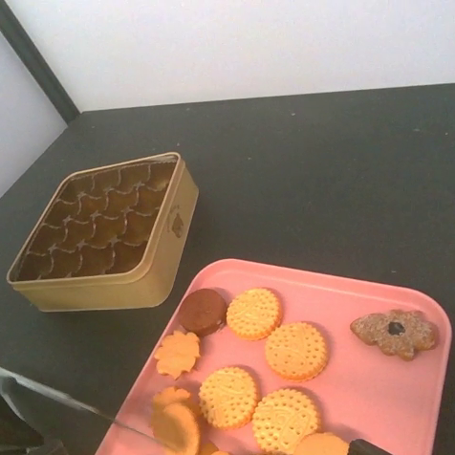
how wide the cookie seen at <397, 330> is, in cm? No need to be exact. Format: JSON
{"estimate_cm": 3}
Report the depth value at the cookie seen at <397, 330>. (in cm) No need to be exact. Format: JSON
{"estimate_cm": 30}
